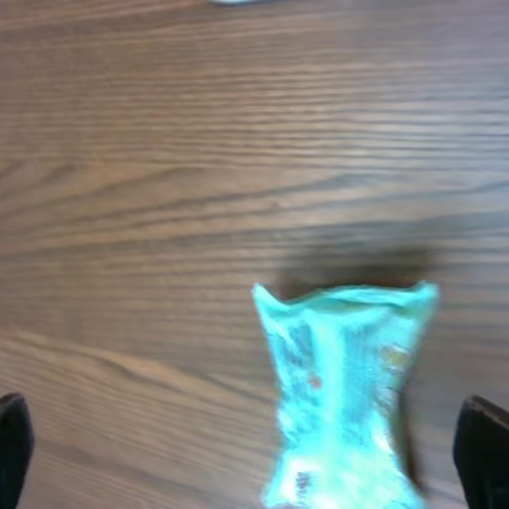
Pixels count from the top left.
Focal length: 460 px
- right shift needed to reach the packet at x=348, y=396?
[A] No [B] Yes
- [B] Yes
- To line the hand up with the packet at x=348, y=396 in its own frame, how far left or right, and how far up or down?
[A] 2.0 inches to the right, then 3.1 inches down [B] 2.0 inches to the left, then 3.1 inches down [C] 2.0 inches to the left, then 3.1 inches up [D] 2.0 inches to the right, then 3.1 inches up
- [A] 2.0 inches to the right, then 3.1 inches down
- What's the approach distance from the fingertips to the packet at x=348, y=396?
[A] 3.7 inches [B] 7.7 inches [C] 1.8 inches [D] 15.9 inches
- [A] 3.7 inches
